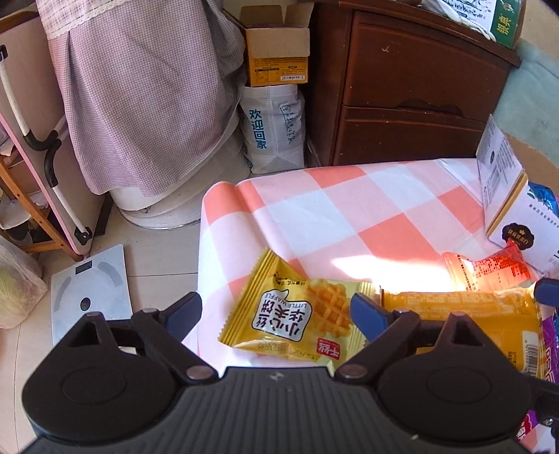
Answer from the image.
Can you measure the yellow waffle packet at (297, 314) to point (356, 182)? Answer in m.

The direct distance between the yellow waffle packet at (297, 314) and point (356, 182) works out to 0.152 meters.

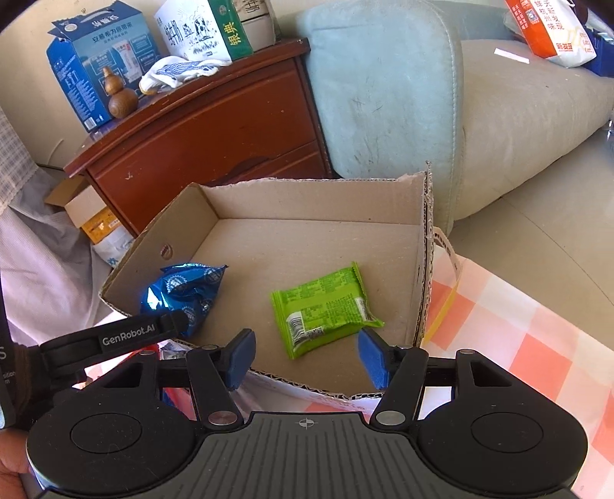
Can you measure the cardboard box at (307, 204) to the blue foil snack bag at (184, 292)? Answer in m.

The direct distance between the cardboard box at (307, 204) and the blue foil snack bag at (184, 292) works out to 0.160 meters.

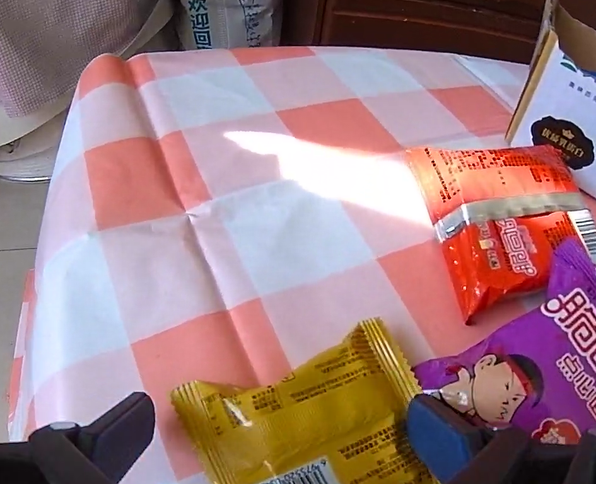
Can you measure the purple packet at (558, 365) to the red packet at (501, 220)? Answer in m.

The direct distance between the purple packet at (558, 365) and the red packet at (501, 220) works out to 0.075 meters.

